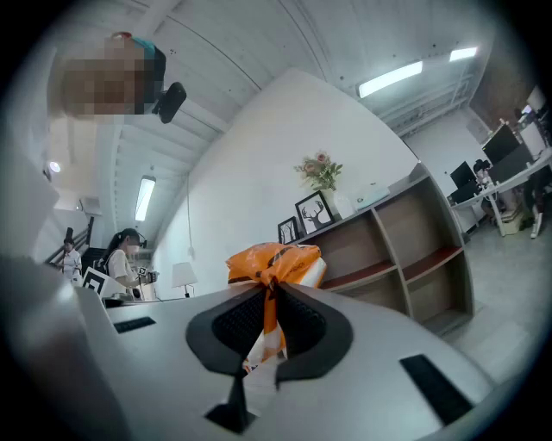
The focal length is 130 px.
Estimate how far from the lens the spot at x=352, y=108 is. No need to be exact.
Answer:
57 cm.
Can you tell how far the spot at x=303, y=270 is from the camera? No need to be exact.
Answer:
12 cm.
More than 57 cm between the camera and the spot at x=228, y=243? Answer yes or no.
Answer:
Yes.
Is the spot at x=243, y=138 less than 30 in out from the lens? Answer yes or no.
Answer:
No.
